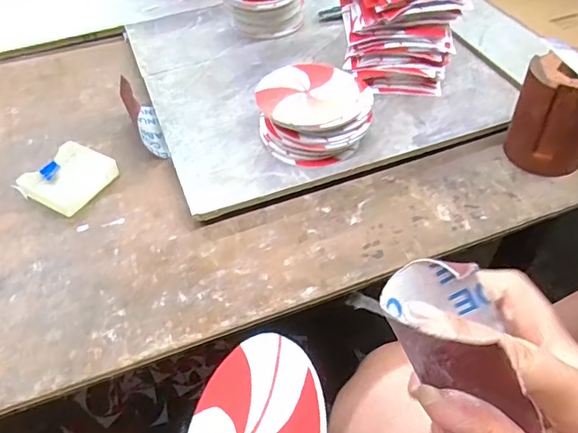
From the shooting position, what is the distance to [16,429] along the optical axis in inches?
39.43

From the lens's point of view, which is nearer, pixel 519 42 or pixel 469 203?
pixel 469 203

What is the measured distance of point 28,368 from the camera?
1.308 feet

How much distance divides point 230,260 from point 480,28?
1.563 ft

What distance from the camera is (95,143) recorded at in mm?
575

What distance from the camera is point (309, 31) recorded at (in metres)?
0.69

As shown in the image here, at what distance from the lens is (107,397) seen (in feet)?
3.48

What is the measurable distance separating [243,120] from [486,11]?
0.40m

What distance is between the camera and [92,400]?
1058mm

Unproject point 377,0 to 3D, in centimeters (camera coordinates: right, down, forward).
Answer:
(9.0, -22.0, 51.6)

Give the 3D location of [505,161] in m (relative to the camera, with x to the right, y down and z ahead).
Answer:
(0.226, -0.058, 0.529)

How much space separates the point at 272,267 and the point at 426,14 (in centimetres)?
32.5

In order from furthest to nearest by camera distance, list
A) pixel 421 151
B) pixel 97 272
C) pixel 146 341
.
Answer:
pixel 421 151 > pixel 97 272 > pixel 146 341

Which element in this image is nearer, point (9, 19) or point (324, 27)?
point (324, 27)

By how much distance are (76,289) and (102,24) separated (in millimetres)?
453

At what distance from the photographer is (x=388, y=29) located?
53.4 centimetres

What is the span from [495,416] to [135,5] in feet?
2.47

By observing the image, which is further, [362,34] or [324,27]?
[324,27]

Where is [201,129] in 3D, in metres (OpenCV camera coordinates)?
(-0.096, -0.096, 0.559)

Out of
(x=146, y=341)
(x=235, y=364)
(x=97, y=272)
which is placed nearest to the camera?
(x=235, y=364)

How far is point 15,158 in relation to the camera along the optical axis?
0.57 metres

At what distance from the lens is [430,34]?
555 millimetres

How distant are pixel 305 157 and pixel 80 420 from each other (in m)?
0.83
